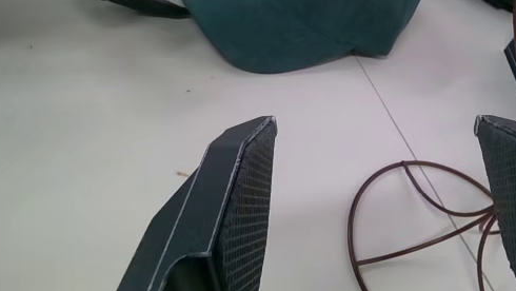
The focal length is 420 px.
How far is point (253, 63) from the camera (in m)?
0.370
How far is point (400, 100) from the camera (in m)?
0.407
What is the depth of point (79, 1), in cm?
36.8
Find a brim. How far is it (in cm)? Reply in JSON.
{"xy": [247, 24], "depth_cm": 37.3}
